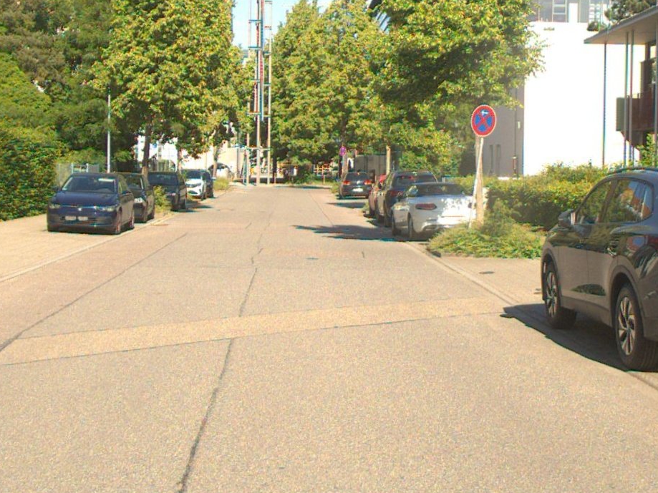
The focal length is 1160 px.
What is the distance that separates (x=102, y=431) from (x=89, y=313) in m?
6.33

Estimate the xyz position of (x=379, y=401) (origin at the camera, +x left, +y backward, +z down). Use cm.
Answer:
(-35, -815, 103)

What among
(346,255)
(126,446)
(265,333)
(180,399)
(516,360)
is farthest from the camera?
(346,255)

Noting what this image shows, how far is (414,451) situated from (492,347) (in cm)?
437

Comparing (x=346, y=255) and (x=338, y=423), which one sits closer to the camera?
(x=338, y=423)

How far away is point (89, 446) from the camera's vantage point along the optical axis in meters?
6.67

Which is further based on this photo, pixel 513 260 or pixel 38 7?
pixel 38 7

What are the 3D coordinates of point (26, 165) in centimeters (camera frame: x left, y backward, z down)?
(904, -3447, -230)

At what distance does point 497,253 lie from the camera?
22.2m

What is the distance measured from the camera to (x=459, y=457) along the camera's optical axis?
21.7 feet

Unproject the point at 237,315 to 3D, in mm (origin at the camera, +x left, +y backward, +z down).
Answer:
(1028, -13062, 730)

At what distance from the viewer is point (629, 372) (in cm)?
973

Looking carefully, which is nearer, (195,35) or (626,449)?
(626,449)

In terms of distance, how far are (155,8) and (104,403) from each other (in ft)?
114

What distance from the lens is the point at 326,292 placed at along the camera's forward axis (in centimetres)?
1574

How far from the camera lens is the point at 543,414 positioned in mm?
7801

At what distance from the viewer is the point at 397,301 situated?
1467 cm

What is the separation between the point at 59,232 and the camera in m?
28.8

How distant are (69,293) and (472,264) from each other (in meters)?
8.16

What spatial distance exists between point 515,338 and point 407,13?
521 inches

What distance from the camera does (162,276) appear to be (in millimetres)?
17900

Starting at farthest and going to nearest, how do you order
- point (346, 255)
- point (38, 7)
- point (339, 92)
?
1. point (339, 92)
2. point (38, 7)
3. point (346, 255)

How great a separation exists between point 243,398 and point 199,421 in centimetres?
82
